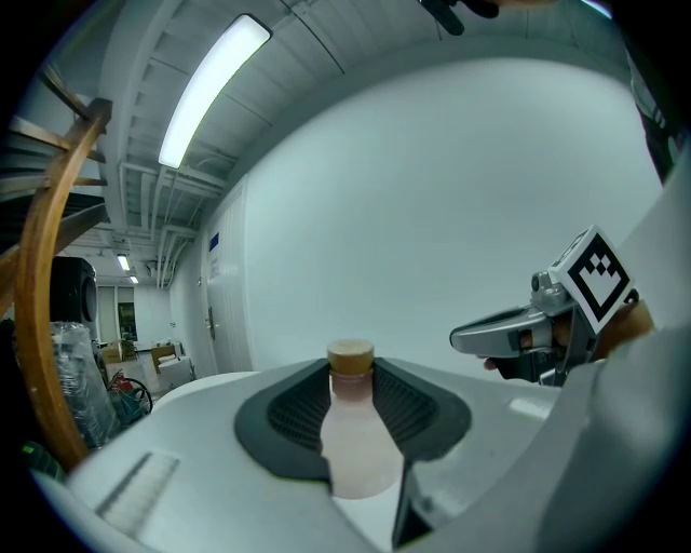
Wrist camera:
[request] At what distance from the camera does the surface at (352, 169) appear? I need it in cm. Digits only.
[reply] 56.6
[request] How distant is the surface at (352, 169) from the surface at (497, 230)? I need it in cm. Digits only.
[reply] 53.6
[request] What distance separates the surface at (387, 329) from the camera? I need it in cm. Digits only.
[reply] 50.1
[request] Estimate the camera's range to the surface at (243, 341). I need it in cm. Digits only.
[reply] 93.3
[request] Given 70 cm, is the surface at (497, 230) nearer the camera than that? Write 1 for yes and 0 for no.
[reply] 1
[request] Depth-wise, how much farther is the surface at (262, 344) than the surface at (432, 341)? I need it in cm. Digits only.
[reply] 38.9
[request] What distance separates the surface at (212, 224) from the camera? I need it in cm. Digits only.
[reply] 131.6
